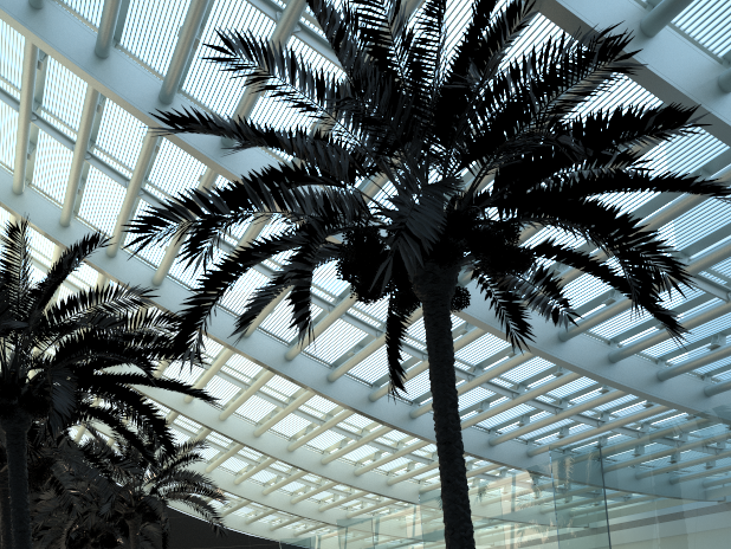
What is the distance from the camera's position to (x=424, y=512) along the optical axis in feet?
36.2

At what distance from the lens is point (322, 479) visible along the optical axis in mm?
30048

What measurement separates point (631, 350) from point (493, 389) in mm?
3778

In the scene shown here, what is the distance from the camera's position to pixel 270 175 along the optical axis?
9.92 metres

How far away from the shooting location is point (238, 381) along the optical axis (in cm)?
2386

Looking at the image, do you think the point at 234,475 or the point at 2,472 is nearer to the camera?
the point at 2,472

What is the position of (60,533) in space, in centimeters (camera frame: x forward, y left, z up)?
(3256, 973, -811)

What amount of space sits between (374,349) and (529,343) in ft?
12.5

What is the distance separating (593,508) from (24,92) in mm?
11841

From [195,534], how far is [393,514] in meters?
26.2

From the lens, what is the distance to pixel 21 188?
791 inches

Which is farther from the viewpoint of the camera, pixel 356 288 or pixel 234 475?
pixel 234 475

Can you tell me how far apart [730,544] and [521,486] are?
311 centimetres

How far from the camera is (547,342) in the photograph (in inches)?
635

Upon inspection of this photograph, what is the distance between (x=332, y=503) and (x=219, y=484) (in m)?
3.61

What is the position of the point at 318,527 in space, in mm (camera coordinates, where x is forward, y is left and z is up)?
(35653, 1715, -8746)

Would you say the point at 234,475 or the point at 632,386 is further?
the point at 234,475

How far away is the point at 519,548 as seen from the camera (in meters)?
9.95

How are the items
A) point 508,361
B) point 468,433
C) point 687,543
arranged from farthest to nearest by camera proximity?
point 468,433, point 508,361, point 687,543

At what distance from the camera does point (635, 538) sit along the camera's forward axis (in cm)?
817

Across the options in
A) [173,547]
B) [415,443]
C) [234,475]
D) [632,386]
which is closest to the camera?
[632,386]

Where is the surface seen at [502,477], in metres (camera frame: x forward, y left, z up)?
(10.39, -1.39, -2.04)

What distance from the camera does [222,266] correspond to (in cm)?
962
